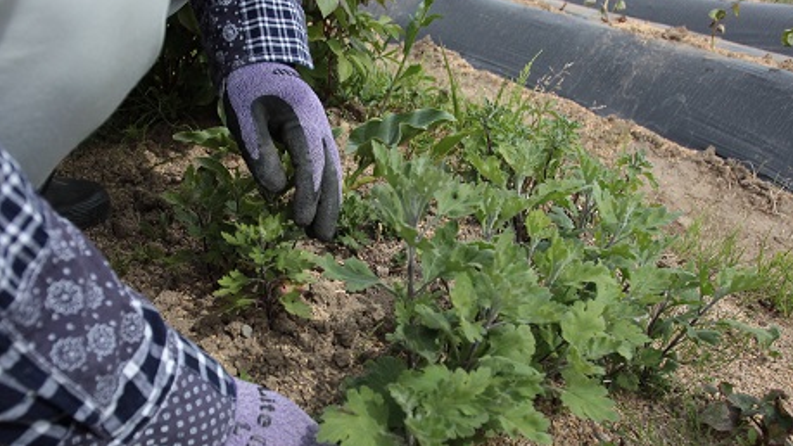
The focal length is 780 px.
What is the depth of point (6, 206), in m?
0.48
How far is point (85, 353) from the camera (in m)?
0.52
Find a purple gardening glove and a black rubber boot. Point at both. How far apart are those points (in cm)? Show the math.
Purple gardening glove: at (299, 135), depth ≈ 83.2 cm
Black rubber boot: at (76, 199), depth ≈ 99.6 cm
Offset across the image ≈ 29.0 cm
Depth offset = 99.6 − 83.2 = 16.4 cm
Total distance = √(offset across the image² + depth offset²) = √(29.0² + 16.4²) = 33.3 cm
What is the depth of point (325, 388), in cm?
83.6
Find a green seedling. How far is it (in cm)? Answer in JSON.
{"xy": [266, 268], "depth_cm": 84.5}
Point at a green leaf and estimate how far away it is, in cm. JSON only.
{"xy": [398, 127], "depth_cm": 91.6}
